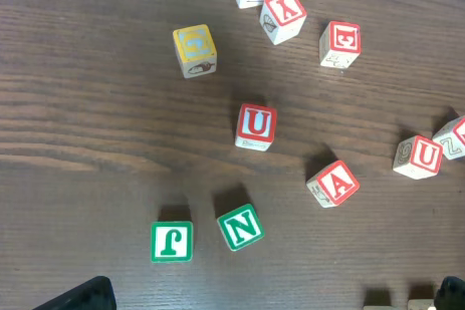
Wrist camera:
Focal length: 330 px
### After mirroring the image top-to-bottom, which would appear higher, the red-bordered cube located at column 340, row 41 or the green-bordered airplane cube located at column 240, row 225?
the green-bordered airplane cube

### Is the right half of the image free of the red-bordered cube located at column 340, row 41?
no

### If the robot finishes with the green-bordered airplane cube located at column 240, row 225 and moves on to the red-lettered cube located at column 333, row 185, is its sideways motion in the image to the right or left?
right

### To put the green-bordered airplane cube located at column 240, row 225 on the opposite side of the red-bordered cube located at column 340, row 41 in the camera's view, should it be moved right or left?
right

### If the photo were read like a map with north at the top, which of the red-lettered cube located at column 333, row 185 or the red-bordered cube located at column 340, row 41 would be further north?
the red-bordered cube

